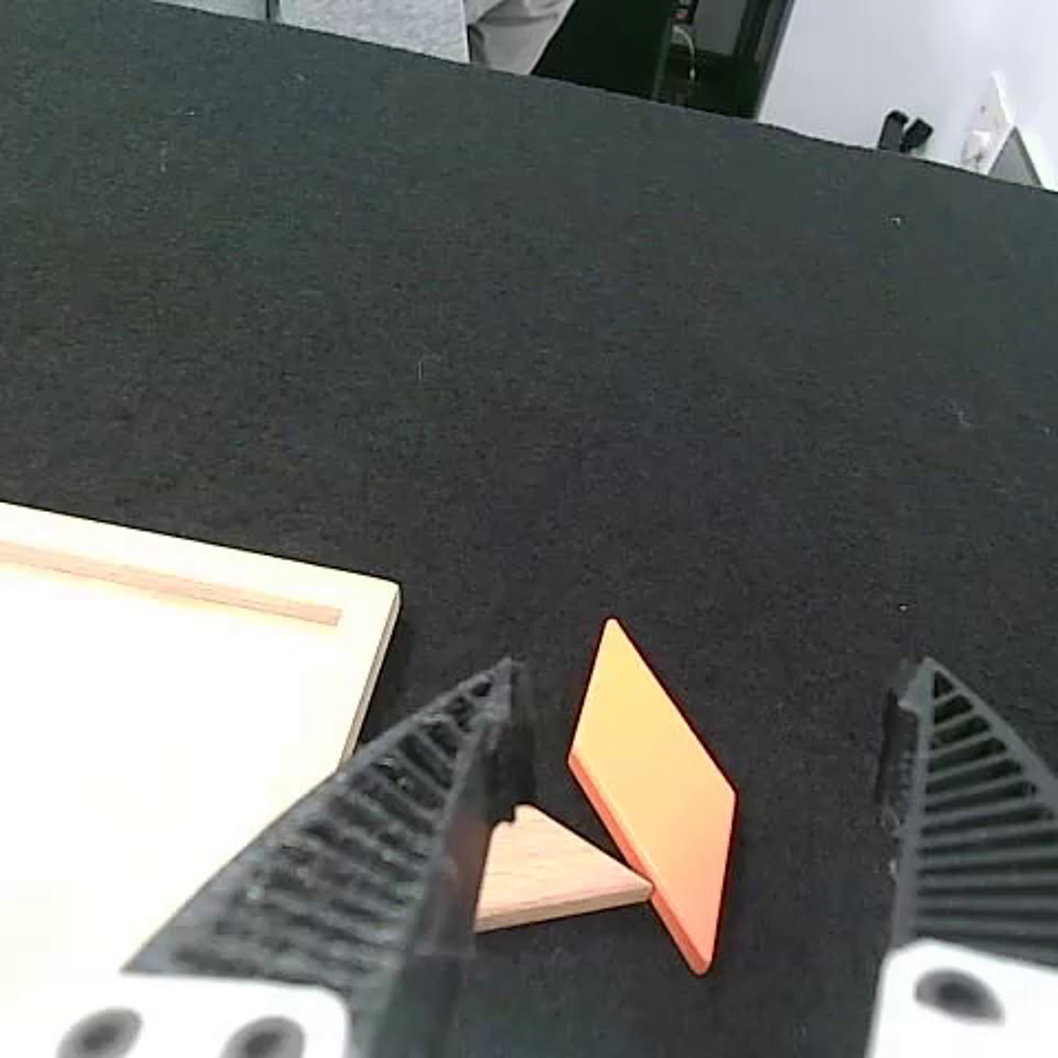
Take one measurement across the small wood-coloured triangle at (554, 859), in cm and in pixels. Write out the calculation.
Actual span ≈ 1.8 cm
Endpoints: (547, 816), (565, 916)
Span in the image = √((565 − 547)² + (916 − 816)²) = 102 px
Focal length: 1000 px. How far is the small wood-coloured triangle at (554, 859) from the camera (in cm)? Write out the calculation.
Distance from the camera = focal length × actual span ÷ span in the image = 1000 × 1.8 ÷ 102 = 17.6 cm
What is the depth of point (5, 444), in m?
0.23
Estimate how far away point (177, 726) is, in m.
0.20
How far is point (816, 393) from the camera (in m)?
0.28
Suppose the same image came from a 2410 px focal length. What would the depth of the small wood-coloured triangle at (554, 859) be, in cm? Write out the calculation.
Distance from the camera = focal length × actual span ÷ span in the image = 2410 × 1.8 ÷ 102 = 42.5 cm
